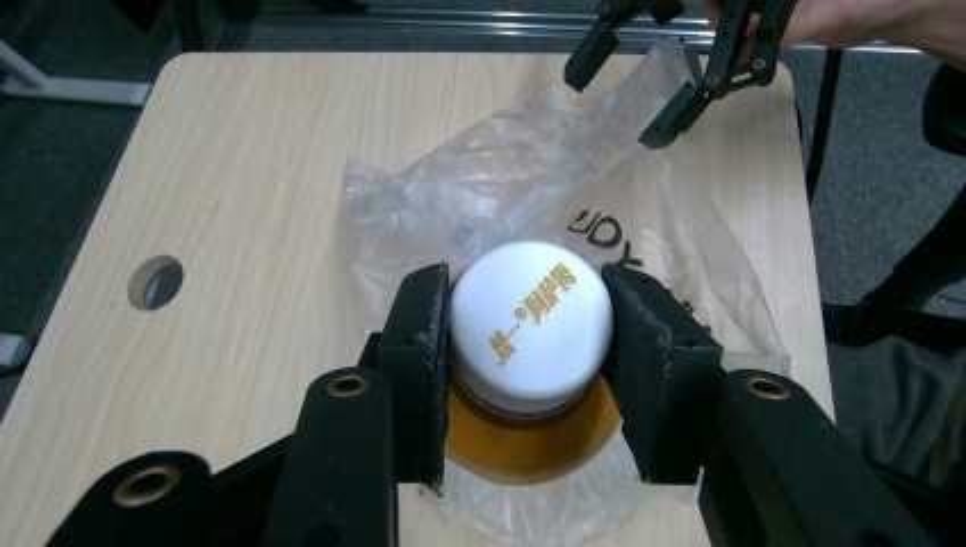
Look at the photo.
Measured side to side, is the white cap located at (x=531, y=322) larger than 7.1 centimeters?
No
